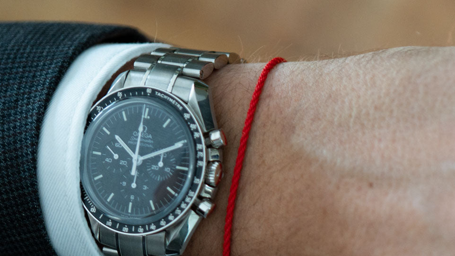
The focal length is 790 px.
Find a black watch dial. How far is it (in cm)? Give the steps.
Position in the image: (141, 160)
Edge pixels: (129, 232), (151, 89)
Size in pixels = √((151 − 129)² + (232 − 89)²) = 145 px
Physical size ≈ 4.1 cm
Distance = focal length × physical size / size in pixels = 790 × 4.1 / 145 = 22.3 cm
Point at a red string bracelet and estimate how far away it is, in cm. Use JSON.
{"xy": [229, 224], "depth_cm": 21.0}
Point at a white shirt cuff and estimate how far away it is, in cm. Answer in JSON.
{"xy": [67, 166], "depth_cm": 22.0}
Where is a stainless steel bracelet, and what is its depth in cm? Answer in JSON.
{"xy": [172, 239], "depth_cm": 22.0}
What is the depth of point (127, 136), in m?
0.222
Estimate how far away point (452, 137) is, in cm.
19.7
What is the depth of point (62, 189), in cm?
22.1
